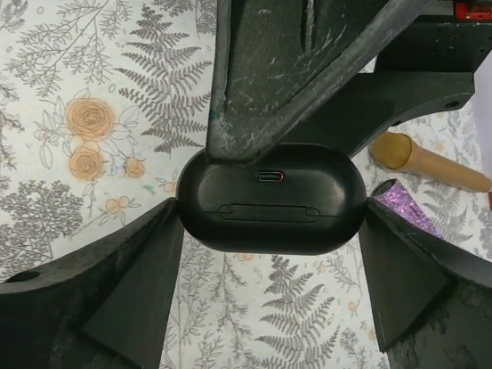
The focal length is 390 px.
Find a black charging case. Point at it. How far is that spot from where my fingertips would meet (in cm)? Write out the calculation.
Where the fingertips would meet: at (270, 206), depth ≈ 14.9 cm
Black charging case: at (283, 204), depth ≈ 12.6 cm
Ahead = object depth - fingertip depth = 12.6 - 14.9 = -2.3 cm
Right of the fingertips ≈ 0.4 cm
Down from the fingertips ≈ -0.4 cm
Total distance = sqrt(ahead^2 + right^2 + down^2) = sqrt((-2.3)^2 + 0.4^2 + (-0.4)^2) = 2.4 cm
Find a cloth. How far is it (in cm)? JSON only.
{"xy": [60, 128], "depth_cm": 32.2}
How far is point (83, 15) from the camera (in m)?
0.357
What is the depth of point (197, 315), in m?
0.339
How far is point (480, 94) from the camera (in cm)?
66.5
